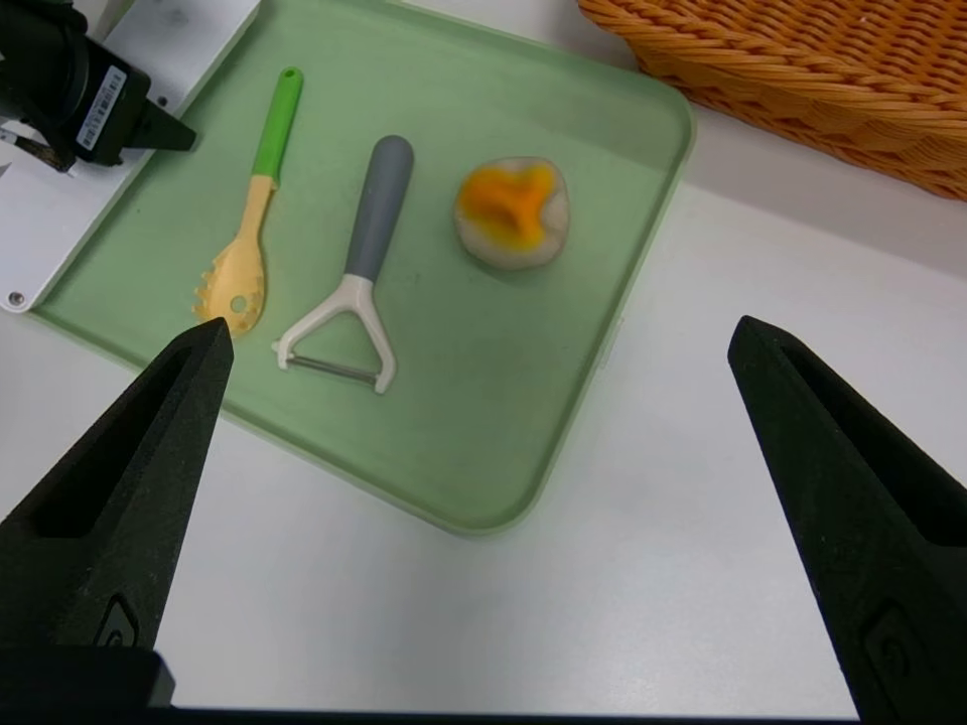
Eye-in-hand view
Between the wicker basket and the peeler seen at (392, 152), the one lying at greater depth is the peeler.
A grasp on the food requires a jaw opening of about 5.7 cm.
The direct distance between the tray seen at (445, 444) and the wicker basket seen at (965, 117) works out to 25.8 cm.
The depth of the food is 32.0 cm.
